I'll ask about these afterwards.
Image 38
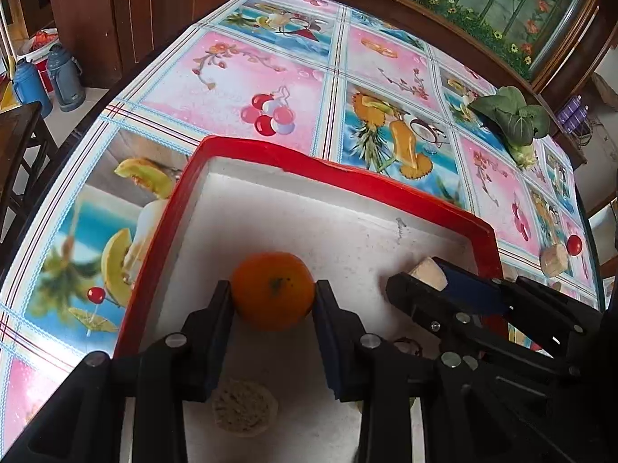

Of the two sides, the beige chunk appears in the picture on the right.
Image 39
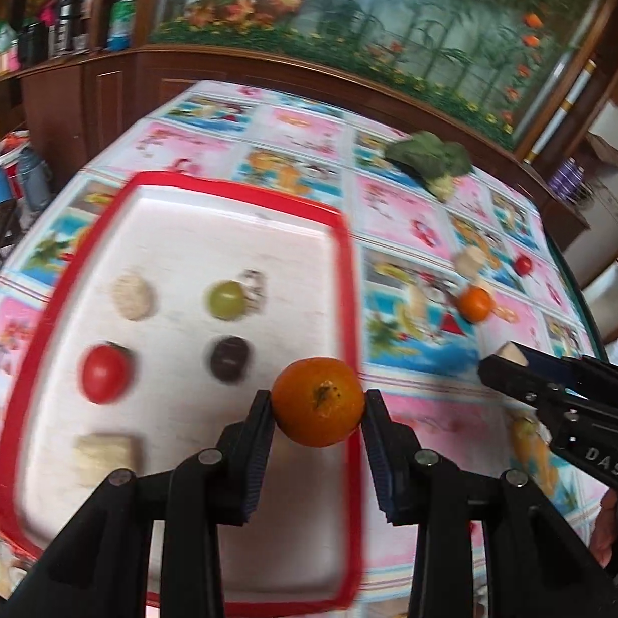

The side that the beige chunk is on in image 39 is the left.
